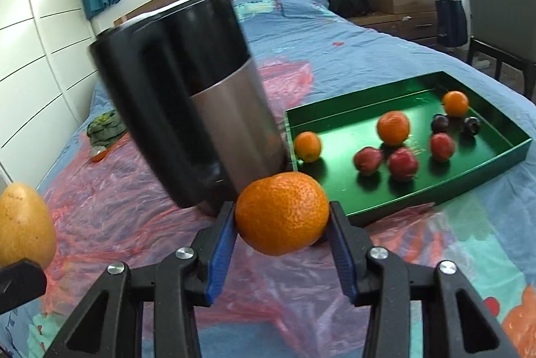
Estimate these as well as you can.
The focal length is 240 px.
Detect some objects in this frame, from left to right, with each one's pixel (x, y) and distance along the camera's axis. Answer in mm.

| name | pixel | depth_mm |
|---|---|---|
| green tray | [345, 124] | 355 |
| dark purple grape | [440, 123] | 263 |
| dark purple grape | [472, 126] | 240 |

